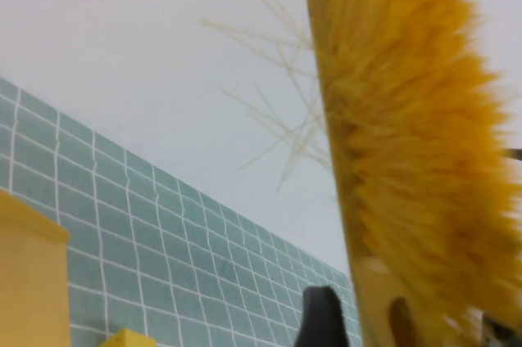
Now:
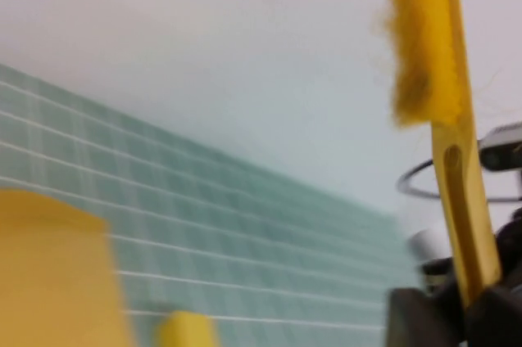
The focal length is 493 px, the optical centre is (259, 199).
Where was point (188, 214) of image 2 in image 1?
[148, 239]
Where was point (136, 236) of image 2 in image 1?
[92, 252]
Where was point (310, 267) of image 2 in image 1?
[259, 311]
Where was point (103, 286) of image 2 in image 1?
[50, 295]
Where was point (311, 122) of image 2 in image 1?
[280, 172]
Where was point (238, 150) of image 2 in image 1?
[207, 188]
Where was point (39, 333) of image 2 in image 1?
out of view
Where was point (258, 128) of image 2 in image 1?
[229, 170]
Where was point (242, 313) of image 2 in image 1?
[185, 344]
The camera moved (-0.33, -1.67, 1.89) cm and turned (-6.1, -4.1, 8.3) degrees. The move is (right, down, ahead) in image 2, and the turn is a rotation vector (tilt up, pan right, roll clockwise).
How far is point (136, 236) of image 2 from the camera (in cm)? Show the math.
Same point in image 1: (92, 252)
Lens distortion: small
With the camera's turn undone = (92, 252) rotated by (6.1, 4.1, -8.3) degrees = (137, 219)
Disparity in y = 219 - 236 = -17 px
Pixels from centre = 219 - 199 = 20 px
Depth = (focal length * move down - pixels from centre * move ahead) / disparity = (493 * (-1.67) - 20 * 1.89) / (-17) = (-823.31 - 37.8) / (-17) = -861.11 / (-17) = 50.7 cm
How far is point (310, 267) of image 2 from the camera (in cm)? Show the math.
Same point in image 1: (259, 311)
Lens distortion: small
With the camera's turn undone = (259, 311) rotated by (6.1, 4.1, -8.3) degrees = (306, 254)
Disparity in y = 254 - 267 = -13 px
Pixels from centre = 254 - 199 = 55 px
Depth = (focal length * move down - pixels from centre * move ahead) / disparity = (493 * (-1.67) - 55 * 1.89) / (-13) = (-823.31 - 103.95) / (-13) = -927.26 / (-13) = 71.3 cm
